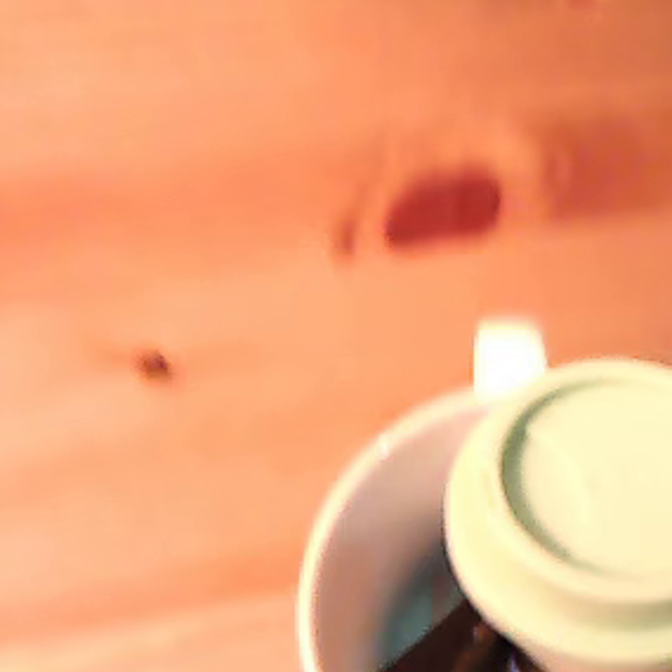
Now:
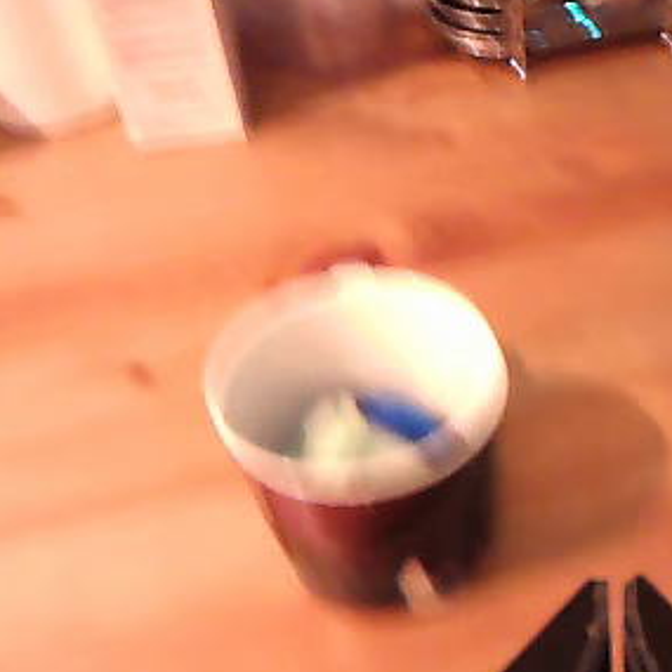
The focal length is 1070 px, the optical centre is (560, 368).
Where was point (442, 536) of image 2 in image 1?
out of view
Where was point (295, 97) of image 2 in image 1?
out of view
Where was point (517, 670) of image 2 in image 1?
on the gripper
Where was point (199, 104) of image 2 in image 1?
out of view
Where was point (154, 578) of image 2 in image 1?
out of view
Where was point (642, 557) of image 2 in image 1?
out of view
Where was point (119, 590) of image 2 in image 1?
out of view
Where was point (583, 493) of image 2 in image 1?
out of view
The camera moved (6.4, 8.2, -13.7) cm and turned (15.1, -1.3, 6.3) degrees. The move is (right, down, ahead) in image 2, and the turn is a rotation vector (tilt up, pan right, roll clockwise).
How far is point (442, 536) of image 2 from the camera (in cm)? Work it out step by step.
Same point in image 1: out of view, so can't triangulate
Depth by eye ≈ 31.0 cm
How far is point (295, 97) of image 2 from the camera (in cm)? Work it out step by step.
Same point in image 1: out of view, so can't triangulate
Depth by eye ≈ 54.1 cm
